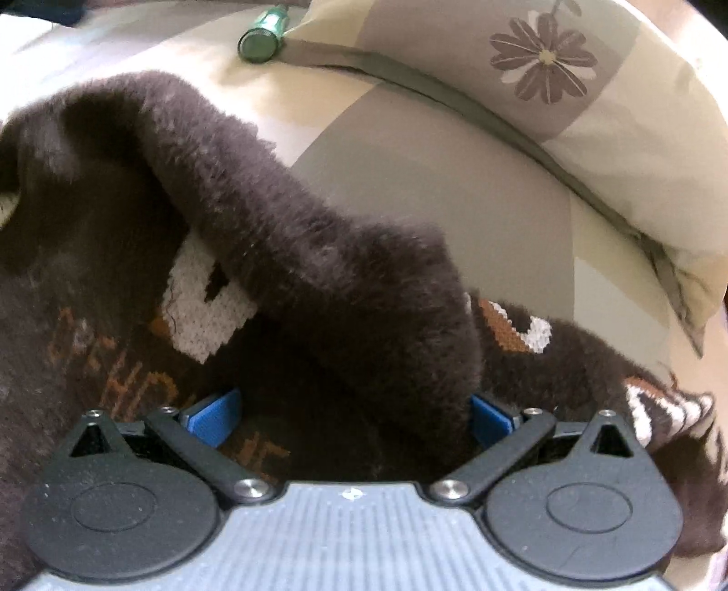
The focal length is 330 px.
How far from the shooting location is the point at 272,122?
9.45 inches

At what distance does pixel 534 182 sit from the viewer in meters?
0.288

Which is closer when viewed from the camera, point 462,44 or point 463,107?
point 462,44

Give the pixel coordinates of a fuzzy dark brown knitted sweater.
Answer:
(318, 272)

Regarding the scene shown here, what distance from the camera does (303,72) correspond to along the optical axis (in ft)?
0.971

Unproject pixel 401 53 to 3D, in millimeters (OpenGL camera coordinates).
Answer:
(55, 282, -295)

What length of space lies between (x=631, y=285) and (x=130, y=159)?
17.20 inches

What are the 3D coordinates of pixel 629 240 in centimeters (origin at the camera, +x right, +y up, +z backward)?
(33.9, 8.2, -30.4)

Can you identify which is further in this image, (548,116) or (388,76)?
(388,76)

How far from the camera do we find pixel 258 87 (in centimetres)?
26.5

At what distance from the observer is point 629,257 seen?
0.286 meters

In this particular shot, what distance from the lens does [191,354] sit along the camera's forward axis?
0.130 meters

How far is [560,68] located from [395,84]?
0.186 meters

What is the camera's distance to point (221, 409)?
0.103 metres

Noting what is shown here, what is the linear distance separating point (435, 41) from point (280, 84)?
0.554ft

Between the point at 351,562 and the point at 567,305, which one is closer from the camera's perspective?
the point at 351,562

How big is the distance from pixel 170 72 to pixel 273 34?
0.126 metres

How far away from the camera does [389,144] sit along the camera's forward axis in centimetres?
25.6
